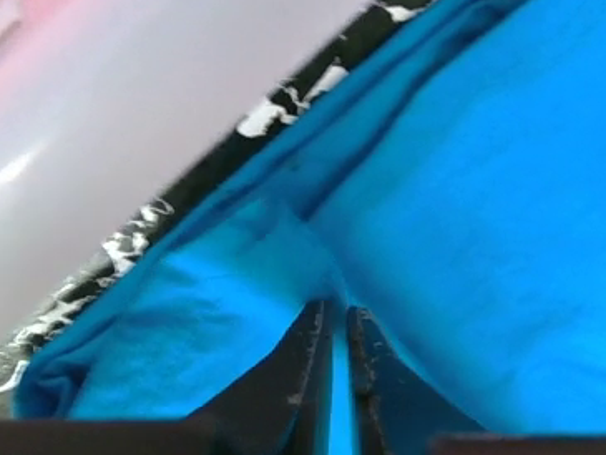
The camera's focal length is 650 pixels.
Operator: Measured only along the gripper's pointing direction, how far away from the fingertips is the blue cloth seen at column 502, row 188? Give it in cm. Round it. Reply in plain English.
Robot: For the fingertips to be even with the blue cloth seen at column 502, row 188, the arm must advance 5 cm.
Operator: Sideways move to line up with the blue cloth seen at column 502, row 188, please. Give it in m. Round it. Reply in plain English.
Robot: The off-center distance of the blue cloth seen at column 502, row 188 from the gripper centerline is 0.05 m right.
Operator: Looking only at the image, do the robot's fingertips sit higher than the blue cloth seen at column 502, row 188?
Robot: No.
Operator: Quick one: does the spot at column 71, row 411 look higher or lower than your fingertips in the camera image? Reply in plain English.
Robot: The spot at column 71, row 411 is lower in the camera image.
